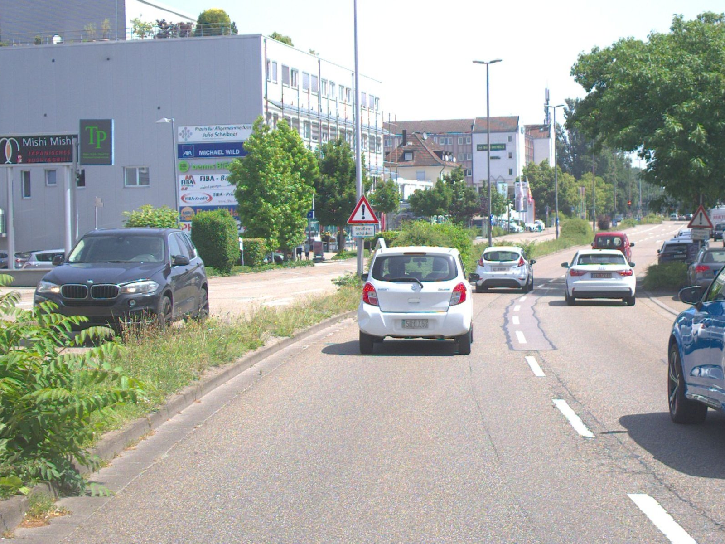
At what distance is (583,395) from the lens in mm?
15942

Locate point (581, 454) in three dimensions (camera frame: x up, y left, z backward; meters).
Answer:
(-1.33, -1.62, -11.44)

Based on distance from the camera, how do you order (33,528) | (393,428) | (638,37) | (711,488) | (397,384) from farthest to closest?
(638,37)
(397,384)
(393,428)
(711,488)
(33,528)

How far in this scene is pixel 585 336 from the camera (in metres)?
25.8

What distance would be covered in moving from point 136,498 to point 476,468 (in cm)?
256

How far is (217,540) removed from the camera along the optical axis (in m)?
8.08

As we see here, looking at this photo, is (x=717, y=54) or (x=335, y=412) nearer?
(x=335, y=412)

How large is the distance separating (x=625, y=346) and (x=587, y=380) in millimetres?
5838

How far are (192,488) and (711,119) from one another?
37668mm

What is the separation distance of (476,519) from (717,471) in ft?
8.73

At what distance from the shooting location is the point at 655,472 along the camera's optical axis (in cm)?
1056

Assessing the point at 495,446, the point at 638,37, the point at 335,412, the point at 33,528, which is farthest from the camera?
the point at 638,37

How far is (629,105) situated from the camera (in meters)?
49.8

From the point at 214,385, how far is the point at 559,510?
714cm

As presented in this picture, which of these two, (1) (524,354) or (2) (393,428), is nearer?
(2) (393,428)

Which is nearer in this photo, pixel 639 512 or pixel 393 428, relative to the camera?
pixel 639 512

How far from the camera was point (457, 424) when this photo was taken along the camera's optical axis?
43.6 ft

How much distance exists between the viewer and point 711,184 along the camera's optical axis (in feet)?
157

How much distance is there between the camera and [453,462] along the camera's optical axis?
1091 centimetres

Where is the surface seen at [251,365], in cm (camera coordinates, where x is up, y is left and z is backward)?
(-110, 132, -1847)

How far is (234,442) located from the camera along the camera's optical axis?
473 inches

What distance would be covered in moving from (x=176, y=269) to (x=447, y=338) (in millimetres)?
4780

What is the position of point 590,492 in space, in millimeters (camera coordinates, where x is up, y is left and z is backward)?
(-1358, -1419, -9643)
